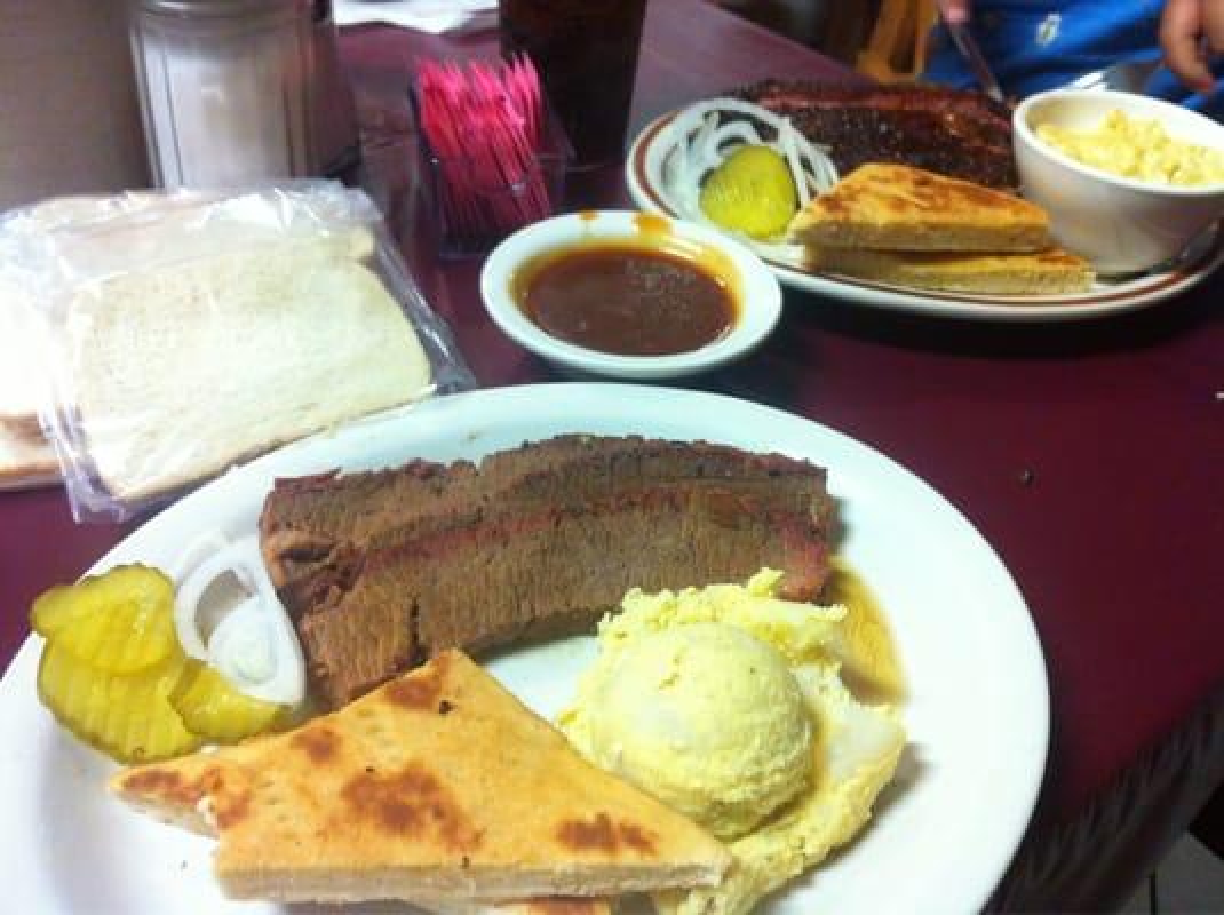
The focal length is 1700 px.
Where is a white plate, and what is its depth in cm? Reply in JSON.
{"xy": [936, 300], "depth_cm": 69.1}
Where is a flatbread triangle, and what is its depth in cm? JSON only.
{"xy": [426, 804], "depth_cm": 49.1}
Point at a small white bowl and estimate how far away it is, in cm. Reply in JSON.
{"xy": [646, 234], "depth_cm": 70.6}
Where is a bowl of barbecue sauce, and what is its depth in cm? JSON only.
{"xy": [630, 293], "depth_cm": 68.5}
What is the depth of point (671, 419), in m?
0.623
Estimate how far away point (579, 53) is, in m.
0.771
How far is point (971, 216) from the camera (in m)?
0.710
